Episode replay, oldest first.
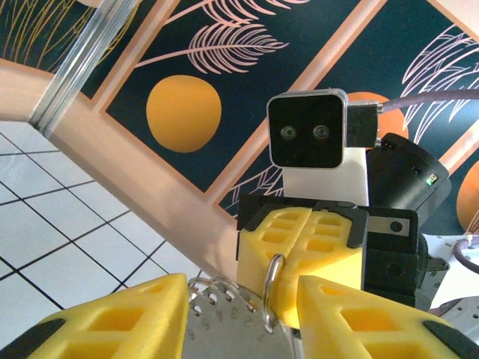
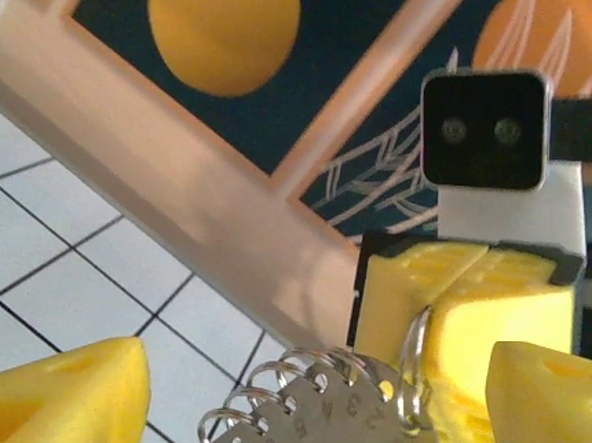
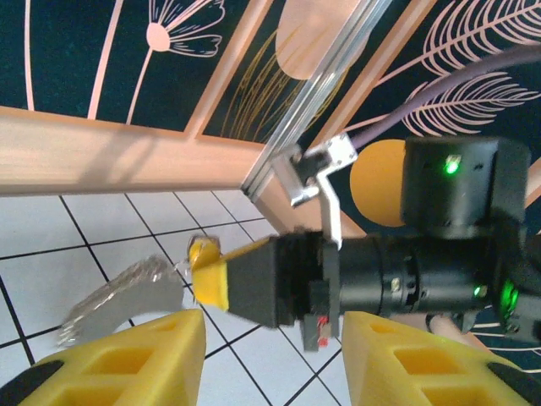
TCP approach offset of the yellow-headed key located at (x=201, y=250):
14 cm
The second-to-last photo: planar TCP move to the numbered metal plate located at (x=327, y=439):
right 0 cm, then down 2 cm
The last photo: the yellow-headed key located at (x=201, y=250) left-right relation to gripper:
left
